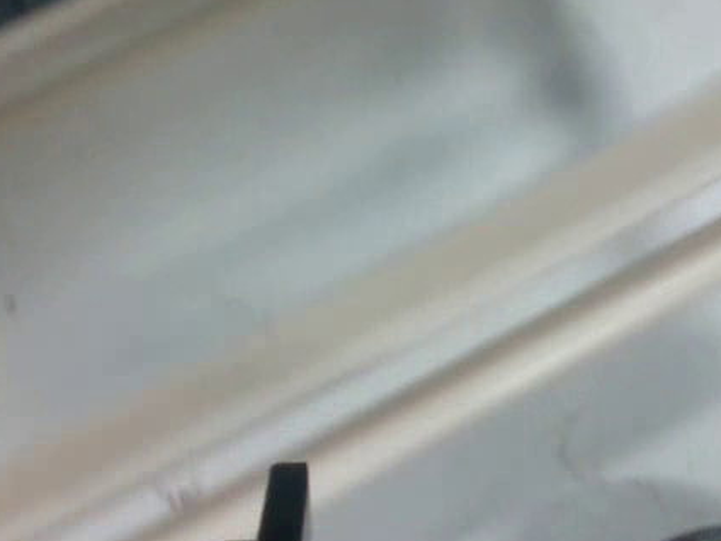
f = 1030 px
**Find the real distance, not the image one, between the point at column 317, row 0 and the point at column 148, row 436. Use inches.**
Straight line: 11.0 in.

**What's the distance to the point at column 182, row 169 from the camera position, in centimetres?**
The depth is 49.9 cm.

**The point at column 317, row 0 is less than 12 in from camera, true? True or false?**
False

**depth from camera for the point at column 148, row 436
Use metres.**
Somewhere near 0.309 m.

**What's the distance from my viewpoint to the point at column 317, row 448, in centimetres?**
That's 34.6 cm.

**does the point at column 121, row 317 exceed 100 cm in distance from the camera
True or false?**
False

